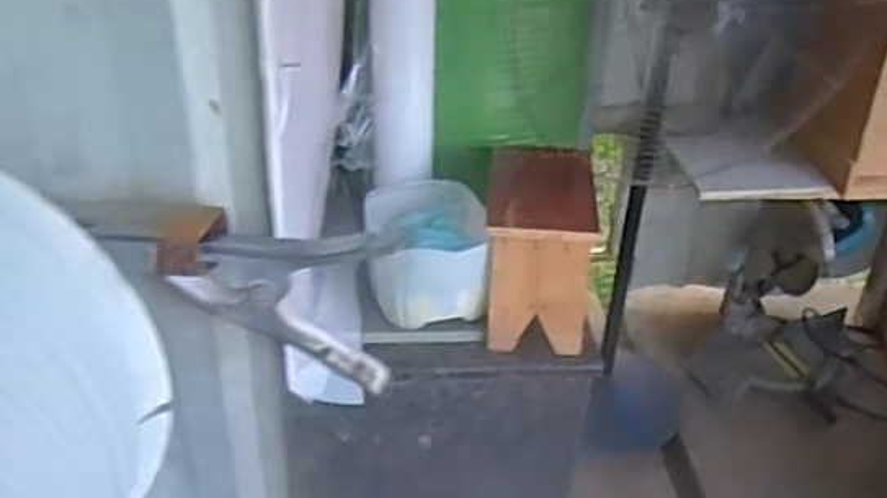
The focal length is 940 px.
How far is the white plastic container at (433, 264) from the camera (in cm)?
165.8
